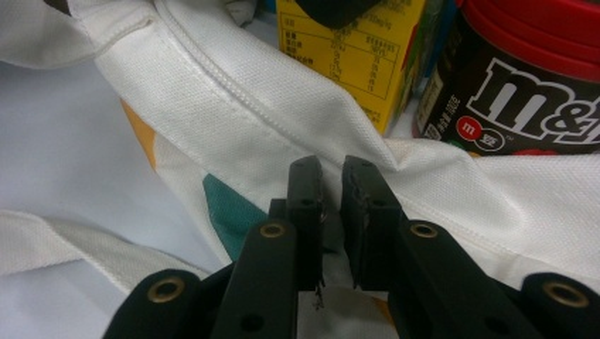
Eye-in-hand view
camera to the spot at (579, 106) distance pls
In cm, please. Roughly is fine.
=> 8
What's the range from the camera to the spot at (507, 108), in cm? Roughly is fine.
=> 9
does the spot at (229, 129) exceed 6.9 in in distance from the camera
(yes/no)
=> No.
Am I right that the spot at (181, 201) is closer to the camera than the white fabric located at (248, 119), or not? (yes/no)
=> No.
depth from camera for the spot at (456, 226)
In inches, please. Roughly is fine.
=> 4
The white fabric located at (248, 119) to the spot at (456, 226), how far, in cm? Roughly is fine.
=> 7
